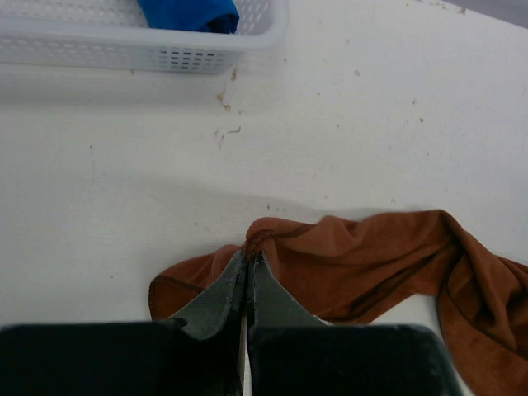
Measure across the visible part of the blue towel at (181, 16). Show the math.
Physical span ~ 8.8 cm
Edges: (146, 16), (238, 16)
Span in the image = 238 - 146 = 92 px
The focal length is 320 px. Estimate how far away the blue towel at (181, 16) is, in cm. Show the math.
Distance = focal length * physical span / span in the image = 320 * 8.8 / 92 = 30.6 cm
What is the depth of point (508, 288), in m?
0.371
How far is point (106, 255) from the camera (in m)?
0.292
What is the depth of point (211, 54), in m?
0.291
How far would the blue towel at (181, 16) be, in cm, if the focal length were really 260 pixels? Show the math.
Distance = focal length * physical span / span in the image = 260 * 8.8 / 92 = 24.9 cm
